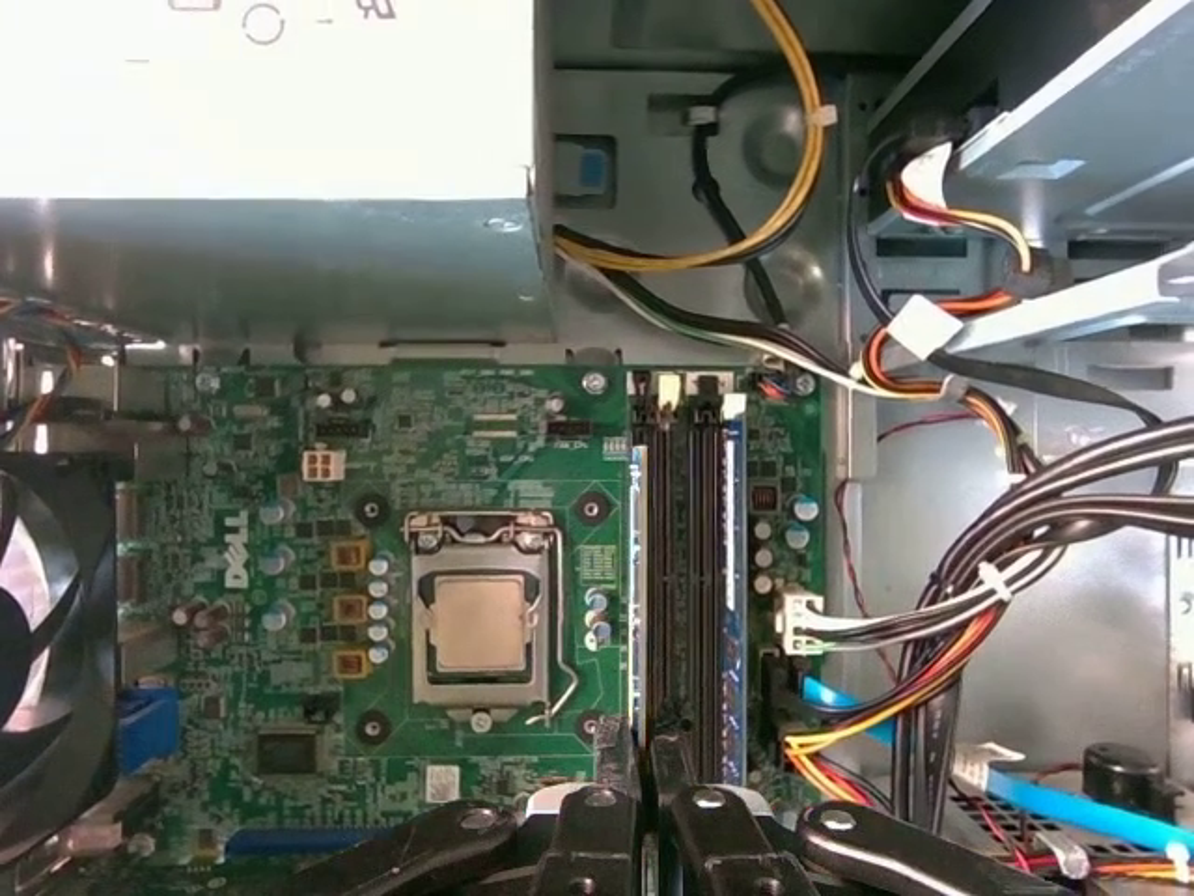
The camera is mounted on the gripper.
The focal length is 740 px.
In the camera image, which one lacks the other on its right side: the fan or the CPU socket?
the CPU socket
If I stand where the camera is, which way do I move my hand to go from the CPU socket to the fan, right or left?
left
